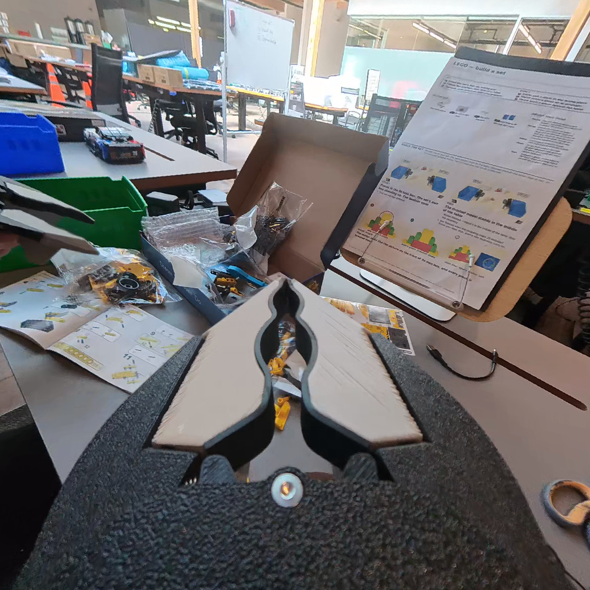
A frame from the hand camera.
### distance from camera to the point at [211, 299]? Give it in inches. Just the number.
19.1

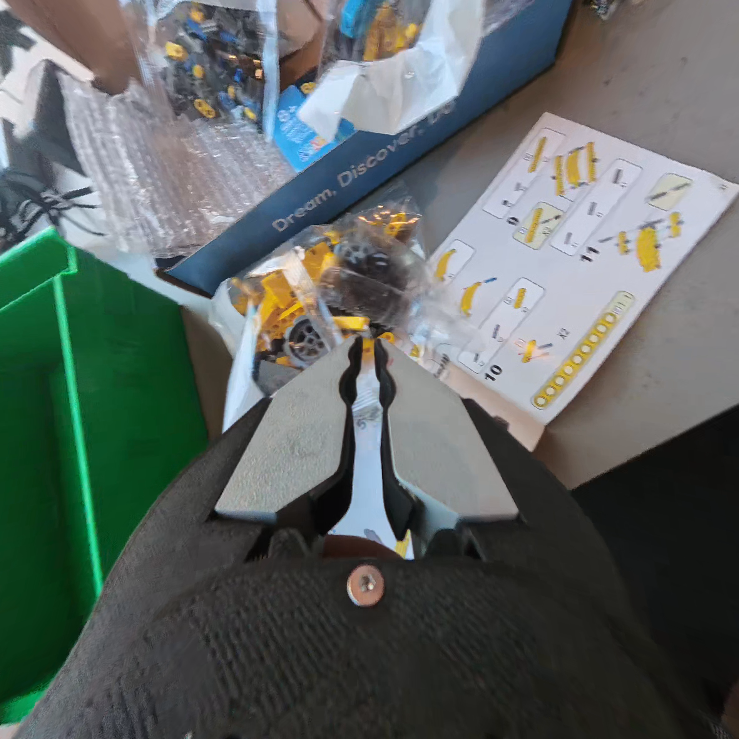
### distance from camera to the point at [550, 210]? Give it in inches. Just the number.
8.3

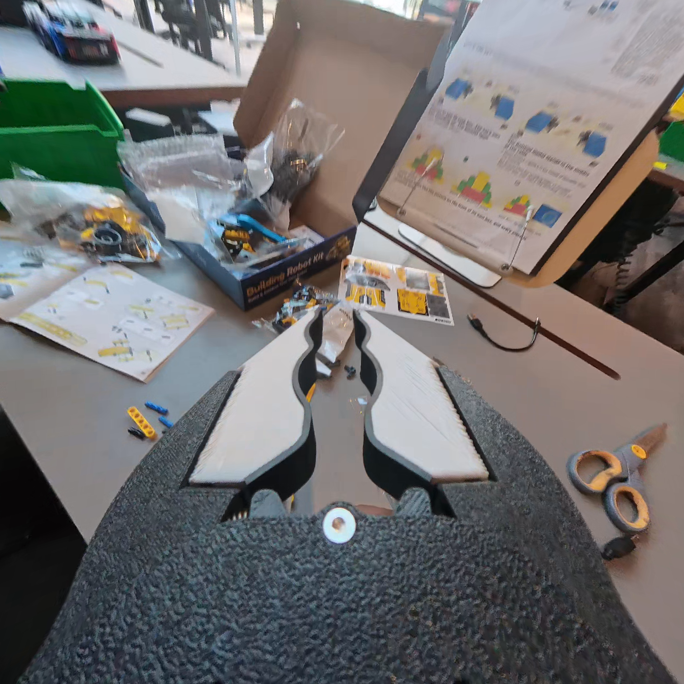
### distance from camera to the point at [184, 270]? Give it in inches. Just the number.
16.8

